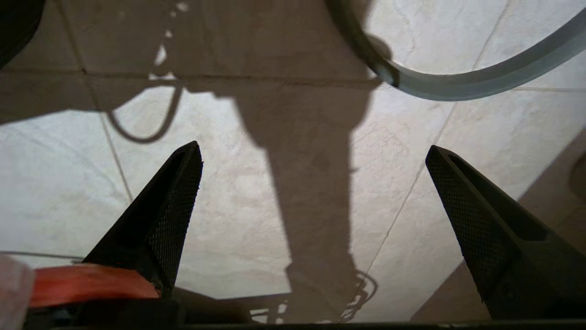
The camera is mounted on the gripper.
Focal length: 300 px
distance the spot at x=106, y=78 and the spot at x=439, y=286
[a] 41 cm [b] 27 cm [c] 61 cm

c

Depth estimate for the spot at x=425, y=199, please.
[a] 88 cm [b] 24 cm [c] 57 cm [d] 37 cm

d

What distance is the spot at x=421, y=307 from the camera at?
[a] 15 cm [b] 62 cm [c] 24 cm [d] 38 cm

b

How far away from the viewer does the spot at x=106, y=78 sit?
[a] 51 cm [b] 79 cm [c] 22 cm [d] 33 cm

c

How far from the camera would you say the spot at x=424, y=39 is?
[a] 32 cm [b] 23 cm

b

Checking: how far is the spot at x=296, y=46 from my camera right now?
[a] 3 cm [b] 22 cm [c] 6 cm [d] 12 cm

b

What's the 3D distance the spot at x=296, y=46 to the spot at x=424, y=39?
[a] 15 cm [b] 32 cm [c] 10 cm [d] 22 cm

c

